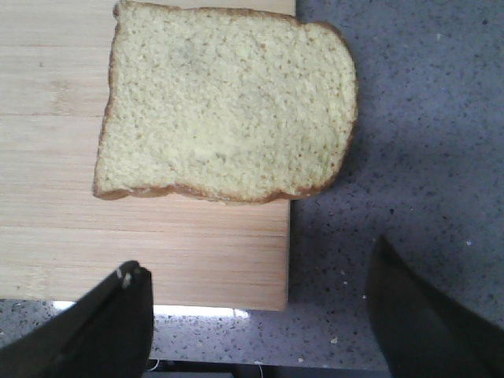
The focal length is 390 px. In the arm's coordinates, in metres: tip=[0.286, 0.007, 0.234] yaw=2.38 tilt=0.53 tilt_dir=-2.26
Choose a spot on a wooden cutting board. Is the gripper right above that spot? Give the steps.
Wooden cutting board: at (210, 253)
Going straight down, the gripper lands at: (266, 267)
Error right in the picture ~ -0.032 m
Error up in the picture ~ 0.009 m
Picture right, in the arm's axes = (cos(yaw), sin(yaw)) = (cos(2.38), sin(2.38)) = (-0.724, 0.690)
Picture up, in the arm's axes = (-sin(yaw), cos(yaw)) = (-0.690, -0.724)
Move = error right * picture right + error up * picture up = -0.032 * (-0.724, 0.690) + 0.009 * (-0.690, -0.724) = (0.017, -0.029) m
Target = tip + move = (0.286, 0.007) + (0.017, -0.029) = (0.303, -0.022) m
Length of the move = sqrt(0.017**2 + (-0.029)**2) = 0.034 m
Lined up (within 0.02 m)? 0.034 >= 0.02, so no
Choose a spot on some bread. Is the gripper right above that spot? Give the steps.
Bread: at (231, 106)
Going straight down, the gripper lands at: (266, 267)
Error right in the picture ~ -0.017 m
Error up in the picture ~ 0.090 m
Picture right, in the arm's axes = (cos(yaw), sin(yaw)) = (cos(2.38), sin(2.38)) = (-0.724, 0.690)
Picture up, in the arm's axes = (-sin(yaw), cos(yaw)) = (-0.690, -0.724)
Move = error right * picture right + error up * picture up = -0.017 * (-0.724, 0.690) + 0.090 * (-0.690, -0.724) = (-0.050, -0.077) m
Target = tip + move = (0.286, 0.007) + (-0.050, -0.077) = (0.236, -0.070) m
Length of the move = sqrt((-0.050)**2 + (-0.077)**2) = 0.092 m
Lined up (within 0.02 m)? 0.092 >= 0.02, so no
